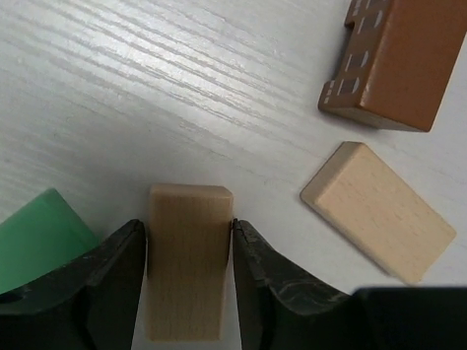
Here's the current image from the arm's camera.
Prompt: If you rotated this photo by 180 degrees, would the small tan block at (361, 196) be the higher of the two, compared with the brown block at (409, 24)?
Response: yes

Prompt: After the wrist spins the camera 180 degrees about its viewing axis, where does the brown block at (409, 24) appear, right or left?
Response: left

Prompt: To tow the small tan block at (361, 196) closer to the centre of the photo, which side of it should the rope be tied to, right or left?
Response: left

